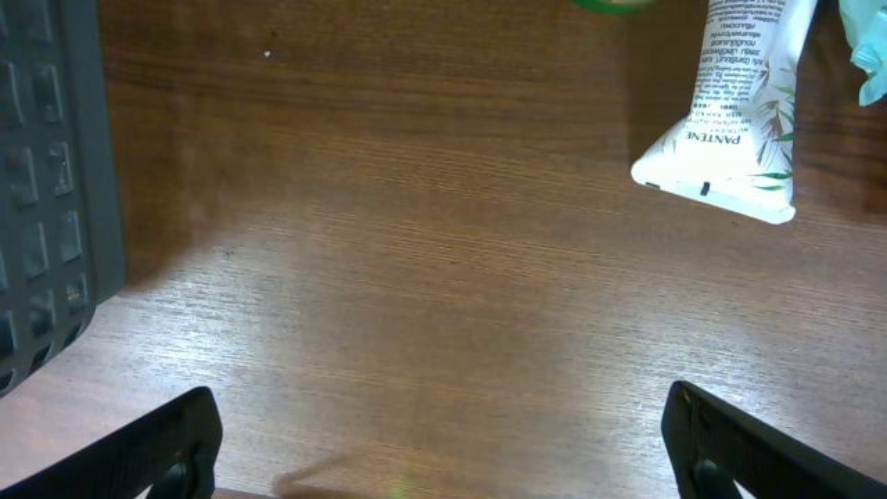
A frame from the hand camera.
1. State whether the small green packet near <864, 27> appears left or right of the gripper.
Right.
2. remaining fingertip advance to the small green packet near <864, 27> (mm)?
139 millimeters.
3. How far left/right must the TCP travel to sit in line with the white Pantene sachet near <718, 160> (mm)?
Right: 126 millimeters.
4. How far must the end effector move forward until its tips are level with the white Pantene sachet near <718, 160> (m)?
0.131 meters.
